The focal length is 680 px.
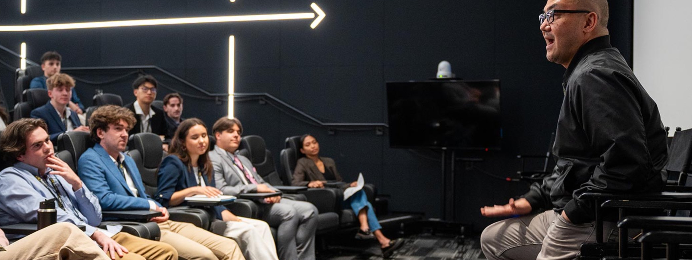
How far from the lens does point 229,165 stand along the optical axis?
14.7 ft

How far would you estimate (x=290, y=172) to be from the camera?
5545 mm

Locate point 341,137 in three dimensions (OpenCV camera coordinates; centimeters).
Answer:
(-4, 8, 690)

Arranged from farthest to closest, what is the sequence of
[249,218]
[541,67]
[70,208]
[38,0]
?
[38,0]
[541,67]
[249,218]
[70,208]

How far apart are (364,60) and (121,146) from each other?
3.70 m

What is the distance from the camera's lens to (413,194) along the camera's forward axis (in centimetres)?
664

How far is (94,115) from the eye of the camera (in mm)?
3368

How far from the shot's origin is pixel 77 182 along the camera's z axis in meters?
3.01

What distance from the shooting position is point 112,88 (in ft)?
24.9

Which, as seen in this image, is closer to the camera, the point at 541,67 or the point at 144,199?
the point at 144,199

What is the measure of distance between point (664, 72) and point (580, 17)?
6.85 feet

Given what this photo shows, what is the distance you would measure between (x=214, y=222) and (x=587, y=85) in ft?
7.95

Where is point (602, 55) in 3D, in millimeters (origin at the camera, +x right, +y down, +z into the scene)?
(735, -215, 1905)

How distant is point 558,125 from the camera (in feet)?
6.47

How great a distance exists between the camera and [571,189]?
1972 mm

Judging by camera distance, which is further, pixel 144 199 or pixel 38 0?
pixel 38 0

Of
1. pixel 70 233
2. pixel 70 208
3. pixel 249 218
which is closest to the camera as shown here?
pixel 70 233

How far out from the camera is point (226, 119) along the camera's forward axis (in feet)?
15.2

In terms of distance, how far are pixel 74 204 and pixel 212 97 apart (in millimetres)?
4344

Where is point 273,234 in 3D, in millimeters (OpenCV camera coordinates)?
(-454, 663, 4348)

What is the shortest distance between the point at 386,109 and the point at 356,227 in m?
1.71

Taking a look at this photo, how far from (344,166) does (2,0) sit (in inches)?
177

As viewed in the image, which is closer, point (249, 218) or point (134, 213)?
point (134, 213)
